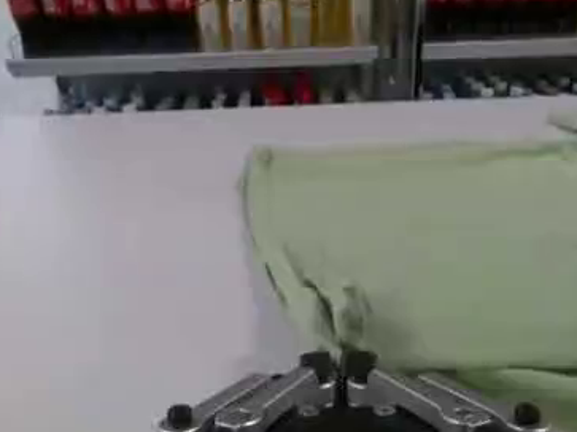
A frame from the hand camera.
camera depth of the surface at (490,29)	131.8 cm.
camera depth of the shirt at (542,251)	34.6 cm.
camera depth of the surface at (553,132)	54.1 cm.
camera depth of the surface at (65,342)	28.6 cm.
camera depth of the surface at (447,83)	151.8 cm.
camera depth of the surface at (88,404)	24.8 cm.
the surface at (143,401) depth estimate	24.9 cm.
